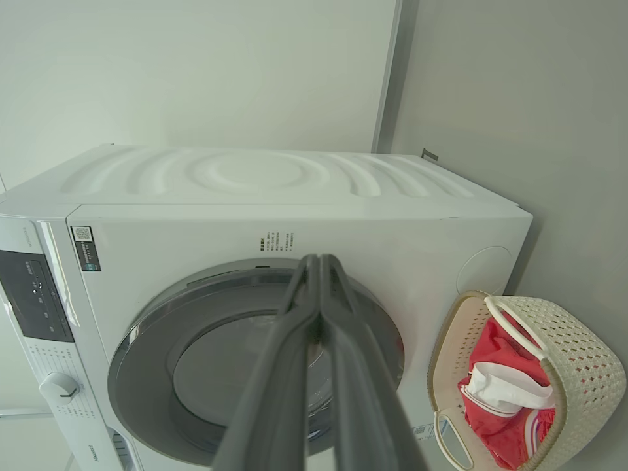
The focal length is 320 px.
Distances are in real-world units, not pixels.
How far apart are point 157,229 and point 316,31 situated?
0.749m

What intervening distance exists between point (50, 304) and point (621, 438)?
78.7 cm

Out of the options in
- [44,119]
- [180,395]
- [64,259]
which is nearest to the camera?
[64,259]

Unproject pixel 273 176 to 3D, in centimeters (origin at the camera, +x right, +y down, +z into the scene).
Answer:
(-7.6, -10.9, 60.5)

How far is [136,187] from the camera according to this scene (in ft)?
1.611

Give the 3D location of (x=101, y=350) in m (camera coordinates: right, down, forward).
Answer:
(-0.330, 0.179, 0.472)

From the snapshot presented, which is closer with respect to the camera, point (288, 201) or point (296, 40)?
point (288, 201)

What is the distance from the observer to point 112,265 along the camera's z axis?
16.65 inches

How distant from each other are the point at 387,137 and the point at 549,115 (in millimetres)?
618

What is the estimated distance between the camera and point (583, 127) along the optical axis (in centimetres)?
48.4

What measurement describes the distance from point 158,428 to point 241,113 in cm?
81.9

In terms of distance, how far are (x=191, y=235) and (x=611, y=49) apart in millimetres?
632

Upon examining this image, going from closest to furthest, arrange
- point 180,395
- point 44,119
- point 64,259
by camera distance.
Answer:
point 64,259 → point 180,395 → point 44,119

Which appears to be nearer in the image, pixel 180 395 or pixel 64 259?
pixel 64 259

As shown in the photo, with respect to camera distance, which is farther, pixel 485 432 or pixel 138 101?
pixel 138 101

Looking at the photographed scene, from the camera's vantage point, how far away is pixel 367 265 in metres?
0.482

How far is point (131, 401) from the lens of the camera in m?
0.446

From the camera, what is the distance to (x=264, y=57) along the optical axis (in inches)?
35.62

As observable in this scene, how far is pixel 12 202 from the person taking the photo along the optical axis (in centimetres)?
40.8

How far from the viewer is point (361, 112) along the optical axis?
1.004 metres

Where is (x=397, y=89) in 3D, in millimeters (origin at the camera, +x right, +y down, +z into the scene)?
(268, -472, 1078)

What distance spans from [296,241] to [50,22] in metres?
0.905

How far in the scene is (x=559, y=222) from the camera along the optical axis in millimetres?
513
